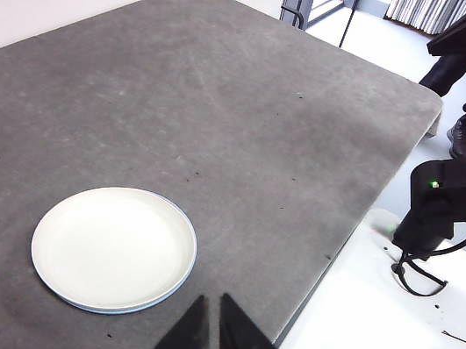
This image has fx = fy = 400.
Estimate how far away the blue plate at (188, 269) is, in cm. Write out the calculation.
Physical size ≈ 21.4 cm
Edges: (31, 250), (197, 250)
Size in pixels = 197 − 31 = 166 px
Distance = focal length × physical size ÷ size in pixels = 400 × 21.4 ÷ 166 = 51.6 cm
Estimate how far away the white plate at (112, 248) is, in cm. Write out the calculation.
Physical size ≈ 21.4 cm
Edges: (31, 250), (197, 250)
Size in pixels = 197 − 31 = 166 px
Distance = focal length × physical size ÷ size in pixels = 400 × 21.4 ÷ 166 = 51.6 cm
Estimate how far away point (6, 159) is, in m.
0.627
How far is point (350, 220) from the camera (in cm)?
63.8
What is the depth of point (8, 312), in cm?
46.8
